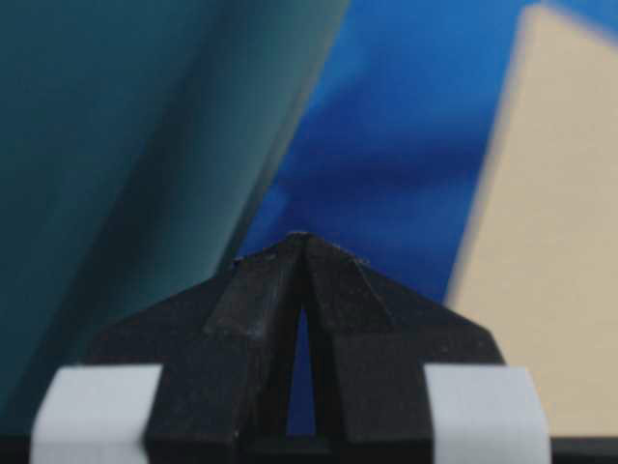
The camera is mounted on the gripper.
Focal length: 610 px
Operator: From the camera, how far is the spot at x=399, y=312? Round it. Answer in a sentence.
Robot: The depth of the spot at x=399, y=312 is 9 centimeters.
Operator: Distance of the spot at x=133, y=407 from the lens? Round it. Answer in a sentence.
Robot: Measured from the camera, the spot at x=133, y=407 is 6 centimeters away.
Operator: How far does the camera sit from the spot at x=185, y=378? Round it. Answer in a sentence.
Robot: The spot at x=185, y=378 sits 7 centimeters from the camera.
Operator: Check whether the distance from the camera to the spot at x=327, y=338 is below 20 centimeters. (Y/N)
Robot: Y
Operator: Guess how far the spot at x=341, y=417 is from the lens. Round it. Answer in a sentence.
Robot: The depth of the spot at x=341, y=417 is 7 centimeters.
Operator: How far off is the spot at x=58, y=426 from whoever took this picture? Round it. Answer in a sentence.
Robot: From the lens, the spot at x=58, y=426 is about 6 centimeters away.
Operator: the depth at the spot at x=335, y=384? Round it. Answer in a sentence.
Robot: The range from the camera to the spot at x=335, y=384 is 7 centimeters.
